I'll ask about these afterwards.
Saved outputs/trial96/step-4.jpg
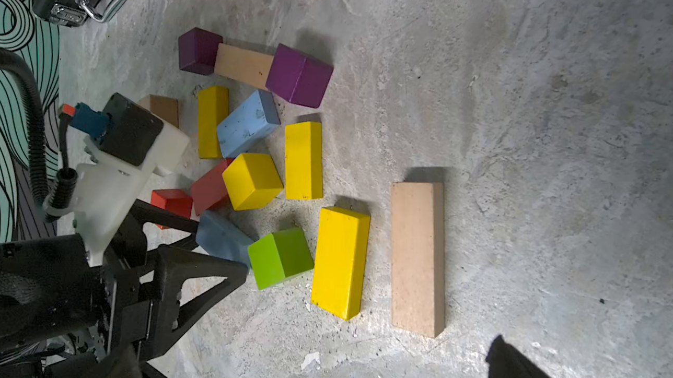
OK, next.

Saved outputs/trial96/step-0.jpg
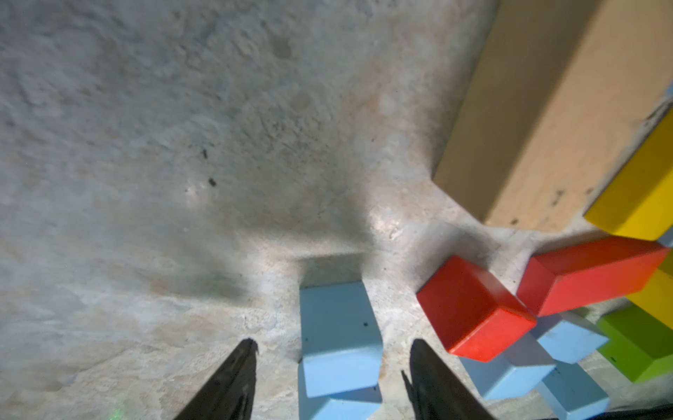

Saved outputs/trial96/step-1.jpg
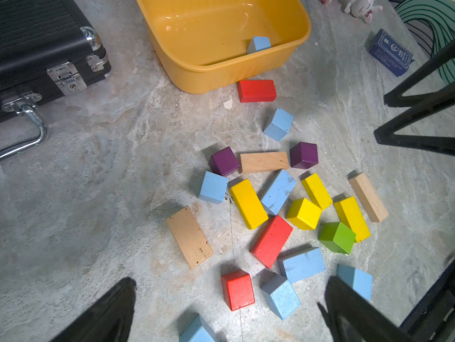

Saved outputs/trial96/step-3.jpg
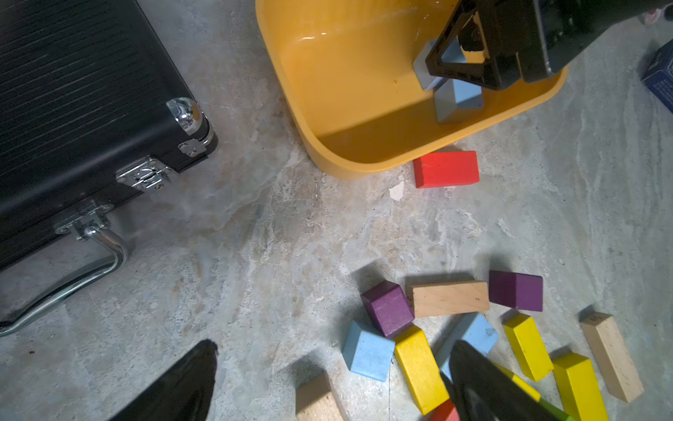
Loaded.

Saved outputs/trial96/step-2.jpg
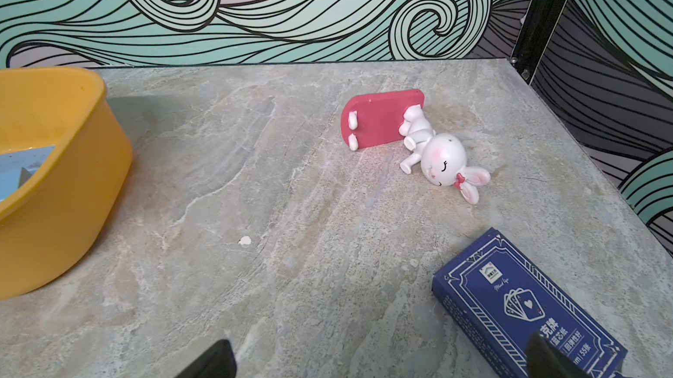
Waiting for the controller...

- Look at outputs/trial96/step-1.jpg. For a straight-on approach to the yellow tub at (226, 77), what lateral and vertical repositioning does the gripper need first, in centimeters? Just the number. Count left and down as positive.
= [+0, -8]
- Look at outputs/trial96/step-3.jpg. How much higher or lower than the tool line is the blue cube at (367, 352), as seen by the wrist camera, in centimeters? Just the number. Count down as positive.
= +8
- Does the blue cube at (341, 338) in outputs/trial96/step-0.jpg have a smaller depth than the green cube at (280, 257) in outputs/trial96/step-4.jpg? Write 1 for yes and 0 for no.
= 1
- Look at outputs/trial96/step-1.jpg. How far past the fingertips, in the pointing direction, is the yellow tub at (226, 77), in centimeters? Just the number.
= 24
